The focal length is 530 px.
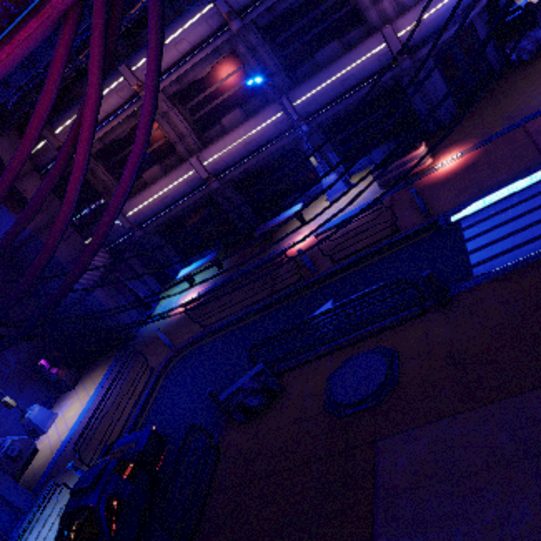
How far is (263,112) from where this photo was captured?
75.6 feet

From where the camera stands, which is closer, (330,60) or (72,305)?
(330,60)

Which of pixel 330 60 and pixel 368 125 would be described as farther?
pixel 368 125

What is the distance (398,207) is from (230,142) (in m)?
8.65

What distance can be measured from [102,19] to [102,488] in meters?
11.7

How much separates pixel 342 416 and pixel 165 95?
57.8ft

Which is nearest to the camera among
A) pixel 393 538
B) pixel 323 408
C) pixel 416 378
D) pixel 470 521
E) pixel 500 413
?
pixel 470 521

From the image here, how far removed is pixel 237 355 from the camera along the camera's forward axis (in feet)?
58.9

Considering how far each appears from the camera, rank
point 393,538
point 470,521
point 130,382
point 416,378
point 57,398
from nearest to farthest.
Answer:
point 470,521, point 393,538, point 416,378, point 130,382, point 57,398

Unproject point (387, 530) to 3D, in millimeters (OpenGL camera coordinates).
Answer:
(2026, -4498, -8803)

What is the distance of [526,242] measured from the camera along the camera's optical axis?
13.1 meters

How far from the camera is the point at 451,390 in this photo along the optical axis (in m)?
10.4

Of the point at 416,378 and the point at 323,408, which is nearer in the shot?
the point at 416,378

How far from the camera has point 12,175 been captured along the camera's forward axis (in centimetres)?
487

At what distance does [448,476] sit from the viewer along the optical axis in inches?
350

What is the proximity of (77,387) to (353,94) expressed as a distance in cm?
1782

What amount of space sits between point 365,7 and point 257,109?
599cm

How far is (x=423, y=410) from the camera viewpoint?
413 inches

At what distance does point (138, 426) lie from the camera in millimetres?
18218

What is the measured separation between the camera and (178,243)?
28.7 metres

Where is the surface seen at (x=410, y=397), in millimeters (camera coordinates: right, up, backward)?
(3003, -2720, -11025)

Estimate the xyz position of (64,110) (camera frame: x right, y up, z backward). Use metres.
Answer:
(-9.06, 6.99, -24.81)

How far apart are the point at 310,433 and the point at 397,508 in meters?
3.35
